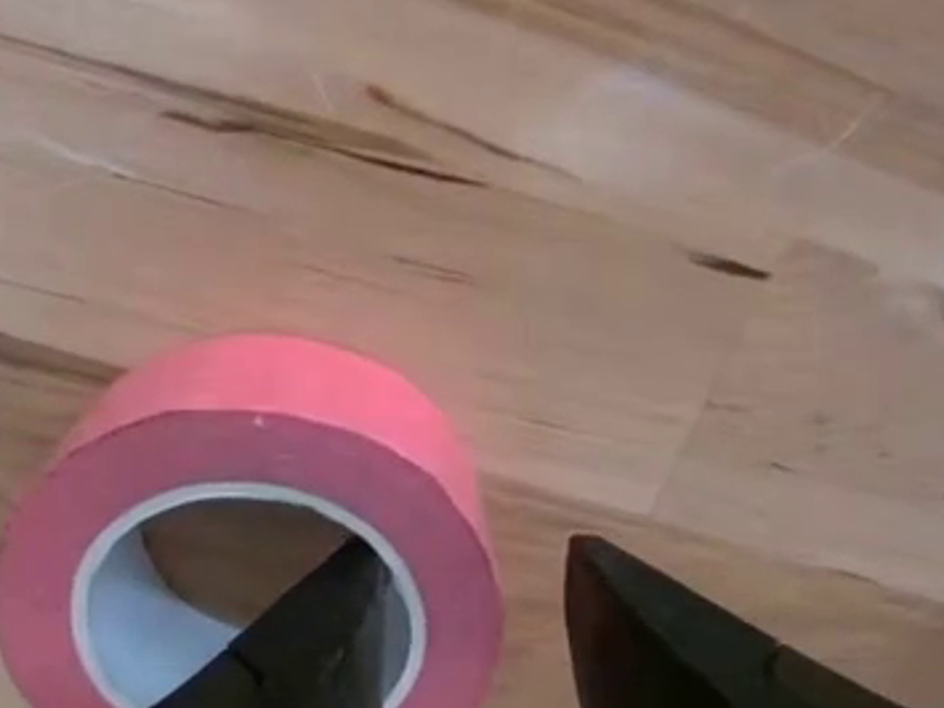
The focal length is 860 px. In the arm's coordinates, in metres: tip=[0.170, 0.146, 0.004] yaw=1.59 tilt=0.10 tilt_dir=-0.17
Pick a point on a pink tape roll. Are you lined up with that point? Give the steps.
Pink tape roll: at (261, 416)
Where the gripper would land: (490, 568)
Error right in the picture ≈ -0.026 m
Error up in the picture ≈ 0.024 m
Picture right, in the arm's axes = (cos(yaw), sin(yaw)) = (cos(1.59), sin(1.59)) = (-0.019, 1.000)
Picture up, in the arm's axes = (-sin(yaw), cos(yaw)) = (-1.000, -0.019)
Move = error right · picture right + error up · picture up = -0.026 · (-0.019, 1.000) + 0.024 · (-1.000, -0.019) = (-0.024, -0.026) m
New position = tip + move = (0.170, 0.146) + (-0.024, -0.026) = (0.146, 0.120) m
Distance to move = √((-0.024)² + (-0.026)²) = 0.035 m
Lined up (within 0.02 m)? 0.035 ≥ 0.02, so no
